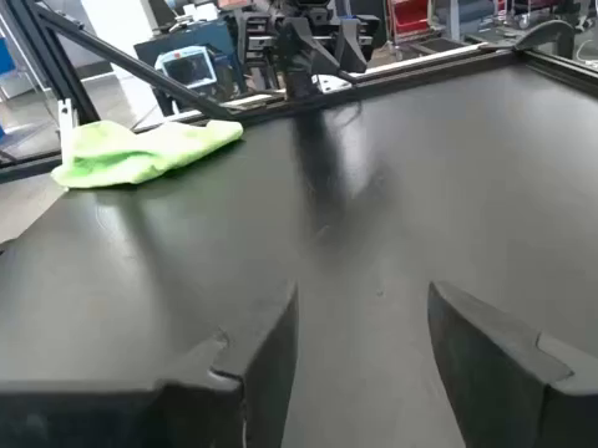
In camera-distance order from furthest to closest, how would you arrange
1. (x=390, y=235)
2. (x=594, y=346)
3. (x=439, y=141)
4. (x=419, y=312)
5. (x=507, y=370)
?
(x=439, y=141)
(x=390, y=235)
(x=419, y=312)
(x=594, y=346)
(x=507, y=370)

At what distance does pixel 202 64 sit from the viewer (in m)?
2.300

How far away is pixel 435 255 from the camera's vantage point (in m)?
0.291

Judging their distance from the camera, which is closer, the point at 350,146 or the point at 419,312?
the point at 419,312

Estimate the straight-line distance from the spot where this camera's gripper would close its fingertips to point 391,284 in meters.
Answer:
0.179

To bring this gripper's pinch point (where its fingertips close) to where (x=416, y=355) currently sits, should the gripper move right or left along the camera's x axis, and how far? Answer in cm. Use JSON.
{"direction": "right", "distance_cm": 5.0}

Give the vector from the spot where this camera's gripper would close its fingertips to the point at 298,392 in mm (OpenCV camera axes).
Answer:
(-18, 76, 119)

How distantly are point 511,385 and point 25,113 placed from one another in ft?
17.854

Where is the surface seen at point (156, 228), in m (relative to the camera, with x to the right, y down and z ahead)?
(-0.150, 0.005, 0.438)

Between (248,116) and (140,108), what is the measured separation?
3.554 metres

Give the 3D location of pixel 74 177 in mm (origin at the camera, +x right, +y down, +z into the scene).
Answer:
(-324, -68, 604)

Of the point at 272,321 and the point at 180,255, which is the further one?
the point at 180,255

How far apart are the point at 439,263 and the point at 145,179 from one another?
42.4cm

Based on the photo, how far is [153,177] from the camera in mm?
564

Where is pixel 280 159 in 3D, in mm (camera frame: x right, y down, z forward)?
(-22, -80, 508)

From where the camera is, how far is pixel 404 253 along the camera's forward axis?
30.2 centimetres

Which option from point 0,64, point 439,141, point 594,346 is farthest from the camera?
point 0,64

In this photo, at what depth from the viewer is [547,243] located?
27.1 centimetres

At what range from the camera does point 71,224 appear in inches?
19.61

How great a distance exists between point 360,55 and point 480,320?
499mm

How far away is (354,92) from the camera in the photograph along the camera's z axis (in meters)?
0.656

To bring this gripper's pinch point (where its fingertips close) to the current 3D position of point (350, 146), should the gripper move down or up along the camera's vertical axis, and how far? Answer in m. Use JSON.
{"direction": "up", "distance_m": 0.115}

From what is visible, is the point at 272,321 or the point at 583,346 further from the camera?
the point at 583,346

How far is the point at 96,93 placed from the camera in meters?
4.653

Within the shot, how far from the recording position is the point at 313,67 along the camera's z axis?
47.2cm

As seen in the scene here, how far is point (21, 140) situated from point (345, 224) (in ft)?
14.644

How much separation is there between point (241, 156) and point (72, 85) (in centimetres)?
31.8
